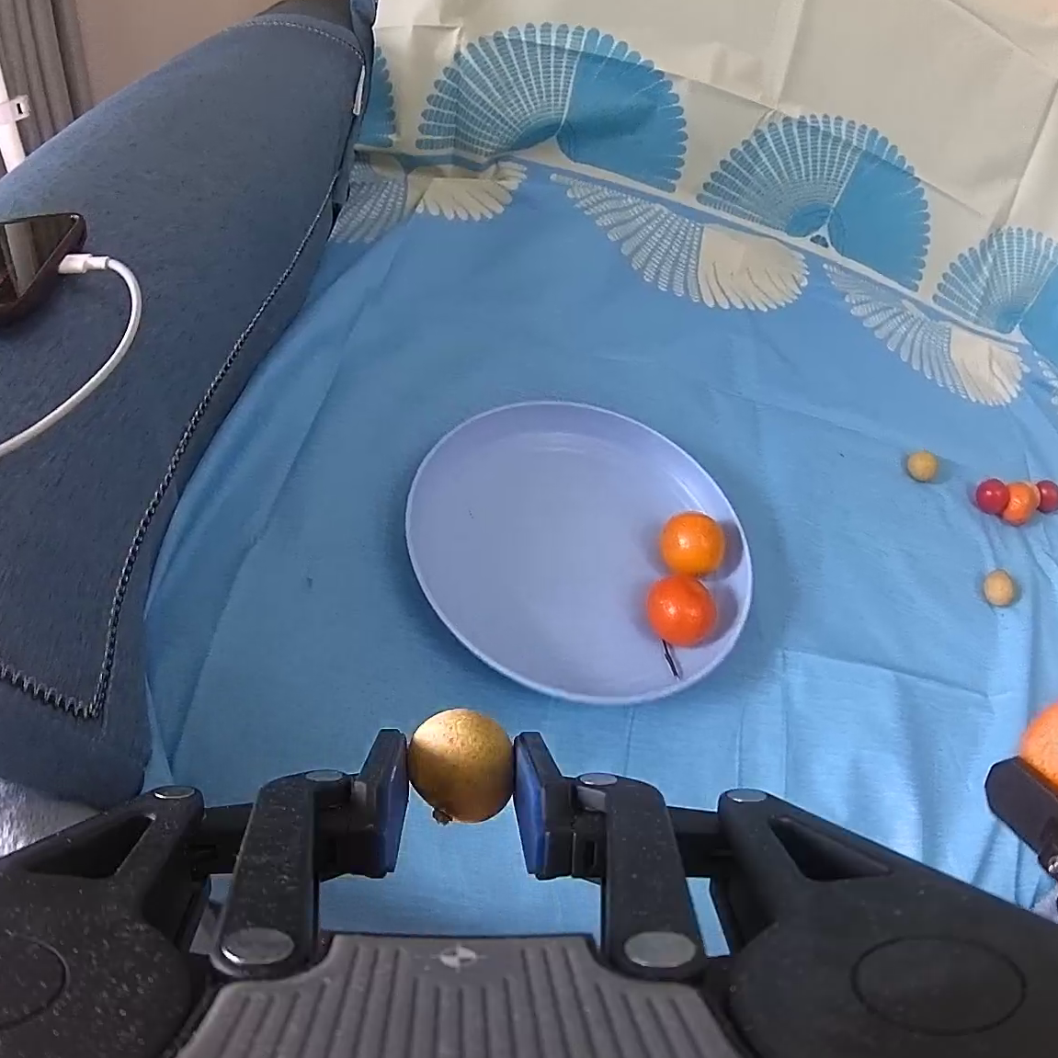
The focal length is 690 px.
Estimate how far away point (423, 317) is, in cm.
46.3
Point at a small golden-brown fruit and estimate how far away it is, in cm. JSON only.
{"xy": [460, 757], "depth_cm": 12.8}
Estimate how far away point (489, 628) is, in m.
0.34
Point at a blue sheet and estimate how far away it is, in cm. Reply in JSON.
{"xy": [873, 688], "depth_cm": 34.9}
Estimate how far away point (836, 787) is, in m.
0.32
